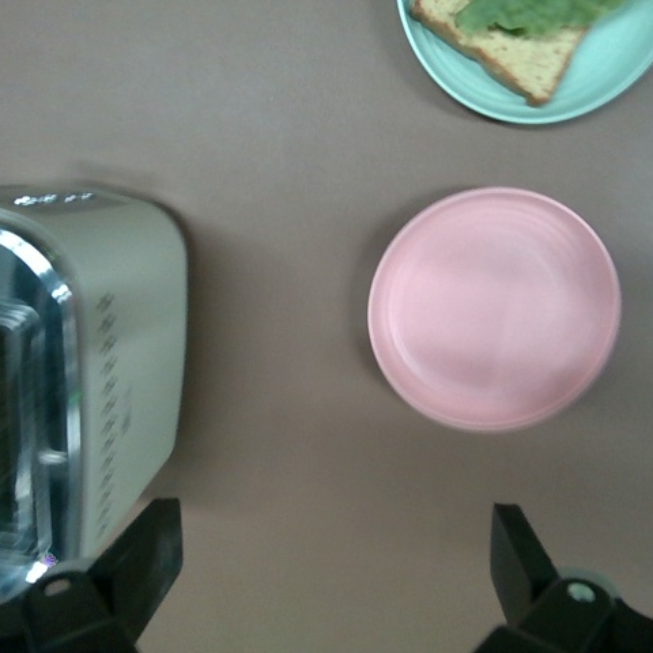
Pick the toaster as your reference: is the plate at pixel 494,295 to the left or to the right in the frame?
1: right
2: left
1
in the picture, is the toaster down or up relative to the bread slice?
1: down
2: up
1
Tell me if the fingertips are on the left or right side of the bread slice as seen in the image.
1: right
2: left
2
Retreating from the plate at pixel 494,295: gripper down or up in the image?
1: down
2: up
1
